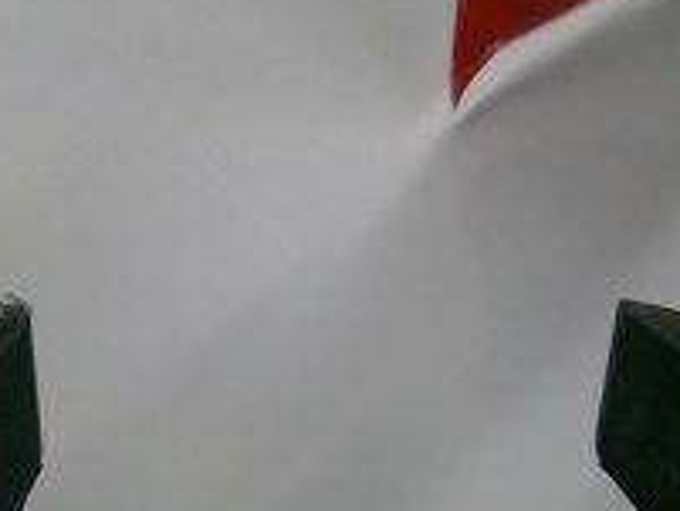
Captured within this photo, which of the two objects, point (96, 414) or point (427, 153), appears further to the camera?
point (427, 153)

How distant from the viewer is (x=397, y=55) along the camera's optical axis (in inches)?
10.71

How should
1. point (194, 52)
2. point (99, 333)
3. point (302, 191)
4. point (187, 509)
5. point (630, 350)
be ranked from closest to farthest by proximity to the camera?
point (630, 350), point (187, 509), point (99, 333), point (302, 191), point (194, 52)

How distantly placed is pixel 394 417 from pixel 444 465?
0.060ft

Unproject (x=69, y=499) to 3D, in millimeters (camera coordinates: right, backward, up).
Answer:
(-73, -187, -66)

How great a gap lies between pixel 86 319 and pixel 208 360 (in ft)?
0.131

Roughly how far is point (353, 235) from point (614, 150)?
0.301 feet

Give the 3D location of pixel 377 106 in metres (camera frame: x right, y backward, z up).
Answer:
(0.012, -0.260, 0.051)

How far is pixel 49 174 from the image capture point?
23.9 centimetres

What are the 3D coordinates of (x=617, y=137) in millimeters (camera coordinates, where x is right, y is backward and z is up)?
(90, -259, 38)

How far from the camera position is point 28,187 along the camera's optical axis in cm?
23.6

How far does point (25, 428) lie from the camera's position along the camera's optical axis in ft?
0.292

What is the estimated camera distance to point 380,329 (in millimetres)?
218

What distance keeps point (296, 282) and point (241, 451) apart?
2.15 inches

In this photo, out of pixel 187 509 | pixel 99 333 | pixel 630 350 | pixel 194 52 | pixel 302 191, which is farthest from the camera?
pixel 194 52

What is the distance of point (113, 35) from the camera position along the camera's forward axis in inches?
10.67

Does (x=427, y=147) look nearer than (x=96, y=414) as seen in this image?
No

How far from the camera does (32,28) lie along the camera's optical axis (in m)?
0.271

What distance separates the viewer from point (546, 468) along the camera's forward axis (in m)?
0.200

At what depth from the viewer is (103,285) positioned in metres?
0.220

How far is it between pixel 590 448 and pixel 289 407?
81mm

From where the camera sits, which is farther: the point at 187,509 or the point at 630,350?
the point at 187,509

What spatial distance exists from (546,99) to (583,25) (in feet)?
0.130
